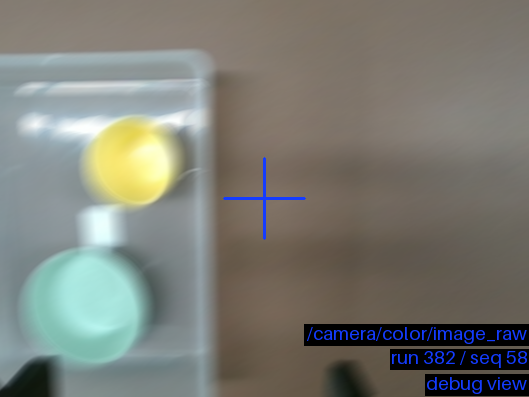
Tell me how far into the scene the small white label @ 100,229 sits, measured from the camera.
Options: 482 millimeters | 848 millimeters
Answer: 482 millimeters
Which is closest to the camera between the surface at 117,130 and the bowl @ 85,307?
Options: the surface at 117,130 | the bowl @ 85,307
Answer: the surface at 117,130
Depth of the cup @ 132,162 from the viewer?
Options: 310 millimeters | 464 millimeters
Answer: 464 millimeters
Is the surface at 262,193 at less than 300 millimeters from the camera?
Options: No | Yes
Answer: No
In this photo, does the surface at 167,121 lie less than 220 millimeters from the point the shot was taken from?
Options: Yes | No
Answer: No
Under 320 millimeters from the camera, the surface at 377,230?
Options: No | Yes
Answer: No
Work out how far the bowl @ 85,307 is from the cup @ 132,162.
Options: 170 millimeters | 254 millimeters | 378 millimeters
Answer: 170 millimeters
